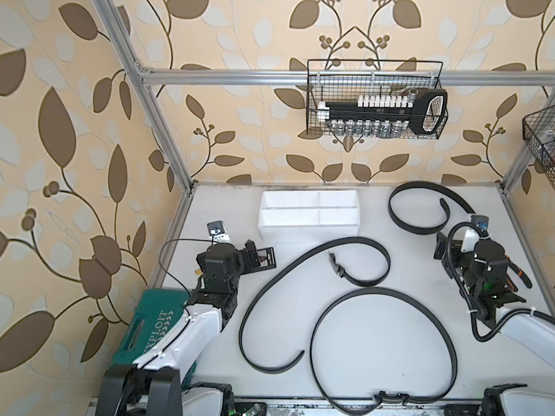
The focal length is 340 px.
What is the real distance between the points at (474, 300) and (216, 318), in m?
0.501
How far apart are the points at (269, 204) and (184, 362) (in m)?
0.718
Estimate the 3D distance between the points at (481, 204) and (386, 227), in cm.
35.9
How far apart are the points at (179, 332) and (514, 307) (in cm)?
58.1
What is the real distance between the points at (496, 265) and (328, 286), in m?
0.476
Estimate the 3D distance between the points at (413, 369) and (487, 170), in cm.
76.5
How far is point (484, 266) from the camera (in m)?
0.672
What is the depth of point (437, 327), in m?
0.887
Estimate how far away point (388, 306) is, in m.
0.936
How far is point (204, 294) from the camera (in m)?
0.664
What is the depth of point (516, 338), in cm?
58.8
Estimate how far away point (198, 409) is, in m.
0.566
